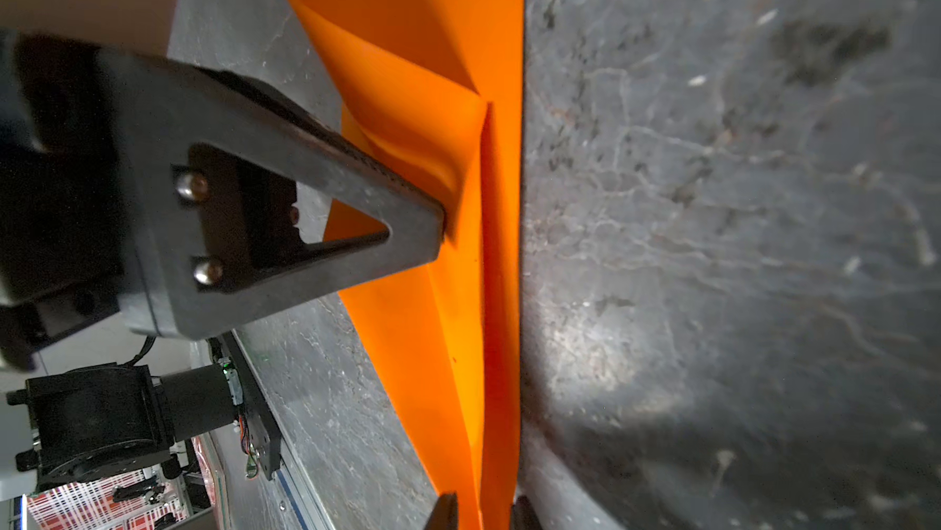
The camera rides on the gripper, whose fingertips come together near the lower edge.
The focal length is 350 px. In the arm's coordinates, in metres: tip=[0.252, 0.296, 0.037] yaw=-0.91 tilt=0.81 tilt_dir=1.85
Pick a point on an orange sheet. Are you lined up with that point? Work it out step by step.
Orange sheet: pixel (422, 54)
Going straight down, the gripper lands at: (536, 465)
Offset right in the picture ≈ -0.036 m
Offset up in the picture ≈ 0.117 m
Picture right, in the arm's axes = (cos(yaw), sin(yaw)) = (cos(-0.91), sin(-0.91)) = (0.614, -0.790)
Picture up, in the arm's axes = (-sin(yaw), cos(yaw)) = (0.790, 0.614)
Move = offset right × picture right + offset up × picture up = -0.036 × (0.614, -0.790) + 0.117 × (0.790, 0.614) = (0.070, 0.100) m
New position = tip + move = (0.252, 0.296) + (0.070, 0.100) = (0.322, 0.396) m
Distance to move = √(0.070² + 0.100²) = 0.122 m
Lined up (within 0.02 m)? 0.122 ≥ 0.02, so no
